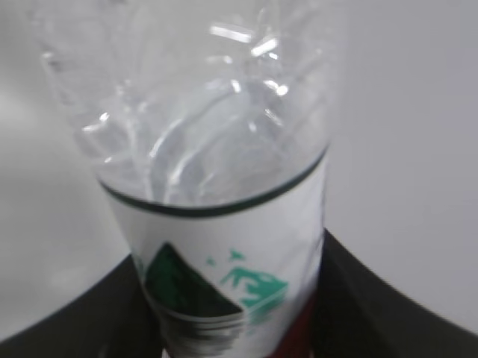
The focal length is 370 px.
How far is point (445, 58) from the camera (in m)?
0.32
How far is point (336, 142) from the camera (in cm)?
33.6
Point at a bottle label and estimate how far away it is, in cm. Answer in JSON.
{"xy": [231, 307], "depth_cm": 8.0}
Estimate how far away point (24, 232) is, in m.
0.23
